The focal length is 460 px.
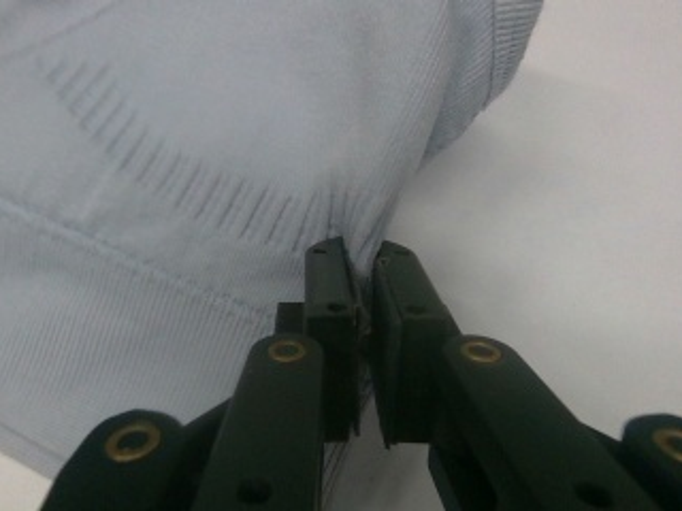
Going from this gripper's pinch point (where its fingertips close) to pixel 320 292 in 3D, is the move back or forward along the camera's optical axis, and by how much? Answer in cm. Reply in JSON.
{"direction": "back", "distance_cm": 2.8}

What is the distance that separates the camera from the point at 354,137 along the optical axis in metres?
0.138

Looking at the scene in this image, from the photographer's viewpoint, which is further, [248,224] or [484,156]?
[484,156]

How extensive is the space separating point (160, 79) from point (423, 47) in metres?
0.102

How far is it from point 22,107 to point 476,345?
0.639 feet

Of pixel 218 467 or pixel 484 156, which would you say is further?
pixel 484 156

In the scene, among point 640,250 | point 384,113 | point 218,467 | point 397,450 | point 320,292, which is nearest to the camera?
point 218,467

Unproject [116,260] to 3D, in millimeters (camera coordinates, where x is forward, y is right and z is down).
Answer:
(146, -73, 2)

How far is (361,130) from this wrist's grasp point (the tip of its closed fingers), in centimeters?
5.0

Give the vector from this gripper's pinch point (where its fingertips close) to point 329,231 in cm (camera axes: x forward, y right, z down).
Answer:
(2.1, -0.5, -1.3)

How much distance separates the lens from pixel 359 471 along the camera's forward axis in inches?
4.42

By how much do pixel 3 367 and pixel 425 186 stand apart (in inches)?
5.73

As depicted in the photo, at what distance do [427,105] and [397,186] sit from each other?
23 mm

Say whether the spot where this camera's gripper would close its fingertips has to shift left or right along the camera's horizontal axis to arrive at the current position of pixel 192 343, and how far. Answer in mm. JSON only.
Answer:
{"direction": "left", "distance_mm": 44}

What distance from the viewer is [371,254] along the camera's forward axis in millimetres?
113

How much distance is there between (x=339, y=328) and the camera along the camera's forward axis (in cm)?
7.8

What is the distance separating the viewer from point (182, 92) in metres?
0.170

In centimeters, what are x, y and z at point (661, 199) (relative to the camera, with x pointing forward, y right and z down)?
(16.7, 11.1, -2.0)

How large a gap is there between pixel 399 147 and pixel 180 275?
0.251ft

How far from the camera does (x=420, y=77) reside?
0.128 m

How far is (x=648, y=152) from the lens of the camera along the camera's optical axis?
0.581 feet

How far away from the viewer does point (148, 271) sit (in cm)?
14.4

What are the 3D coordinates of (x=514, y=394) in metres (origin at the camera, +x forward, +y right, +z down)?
(0.062, 0.023, 0.018)

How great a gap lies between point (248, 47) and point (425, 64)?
0.244 feet

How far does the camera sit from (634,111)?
187 millimetres

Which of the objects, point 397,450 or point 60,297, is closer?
point 397,450

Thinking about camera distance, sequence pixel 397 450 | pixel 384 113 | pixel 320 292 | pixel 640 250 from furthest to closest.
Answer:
pixel 640 250 > pixel 384 113 > pixel 397 450 > pixel 320 292
